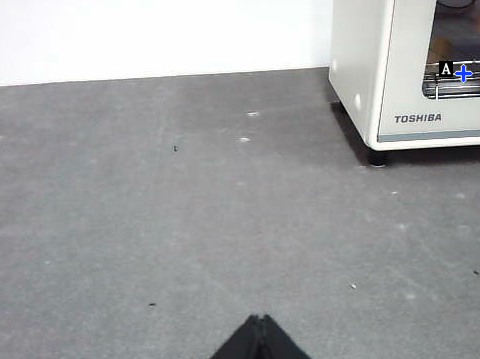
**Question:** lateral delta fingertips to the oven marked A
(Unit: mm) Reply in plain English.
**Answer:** The side-to-side move that centers the gripper on the oven marked A is 166 mm to the right.

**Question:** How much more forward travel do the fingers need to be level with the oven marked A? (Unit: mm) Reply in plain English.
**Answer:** The along-axis distance from the fingertips to the oven marked A works out to 294 mm.

